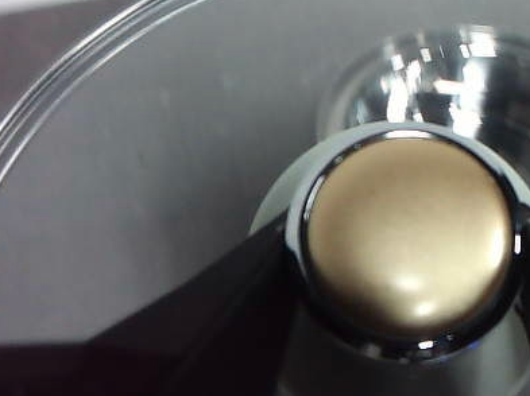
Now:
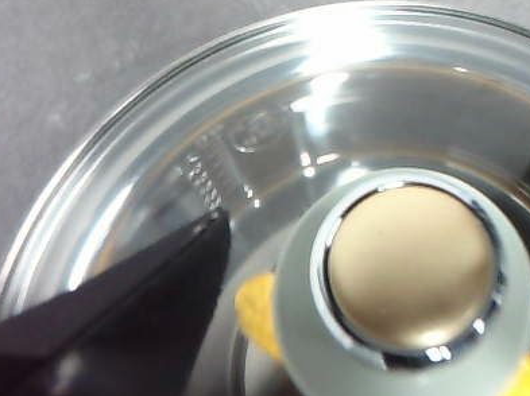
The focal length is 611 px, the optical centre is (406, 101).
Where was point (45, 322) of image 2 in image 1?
on the gripper
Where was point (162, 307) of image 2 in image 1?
on the gripper
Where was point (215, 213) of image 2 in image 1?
on the gripper
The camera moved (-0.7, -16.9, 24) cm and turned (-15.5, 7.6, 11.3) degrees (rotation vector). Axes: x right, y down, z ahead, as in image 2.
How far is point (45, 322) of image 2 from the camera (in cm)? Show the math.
In image 1: it moves with the camera, so can't triangulate
Estimated depth ≈ 8.4 cm
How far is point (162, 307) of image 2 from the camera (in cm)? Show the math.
In image 1: it moves with the camera, so can't triangulate
Estimated depth ≈ 10.2 cm
